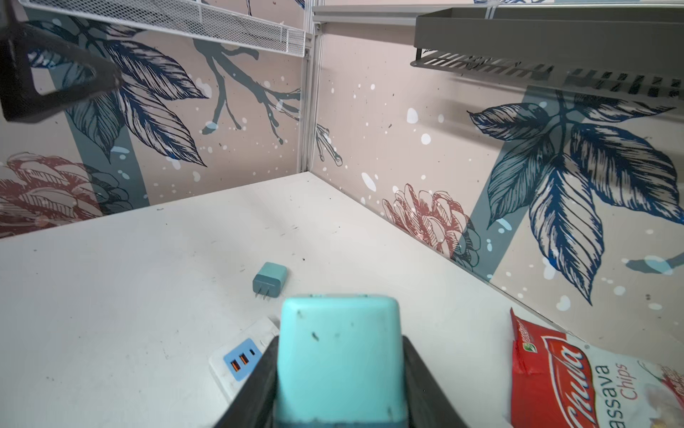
Input: What's the distance to the point at (583, 307) from the camera position in millimetres?
Output: around 419 millimeters
Input: Find the distance between the point at (239, 356) and the camera. [millimetres]
Output: around 275 millimeters
Input: I'd like to know which is nearer the camera: the point at (307, 167) or the point at (247, 326).
Output: the point at (247, 326)
Input: Estimate the true distance between the point at (519, 176) and the point at (590, 176). [millimetres]
Output: around 93 millimeters
Input: Need to know if the point at (203, 205) is further from the camera than the point at (519, 176). (yes/no)
Output: yes
